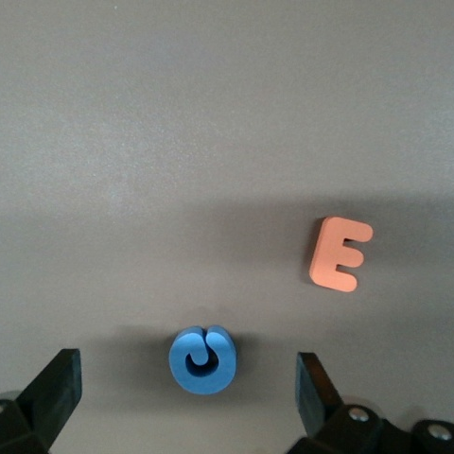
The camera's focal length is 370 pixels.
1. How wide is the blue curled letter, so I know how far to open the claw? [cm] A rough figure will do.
3 cm
